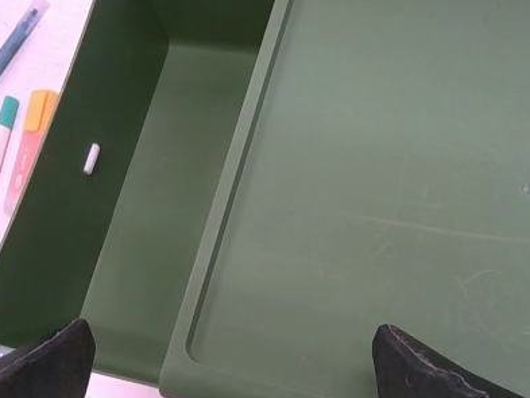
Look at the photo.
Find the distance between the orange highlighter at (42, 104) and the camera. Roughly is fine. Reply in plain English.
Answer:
The orange highlighter at (42, 104) is at a depth of 468 millimeters.
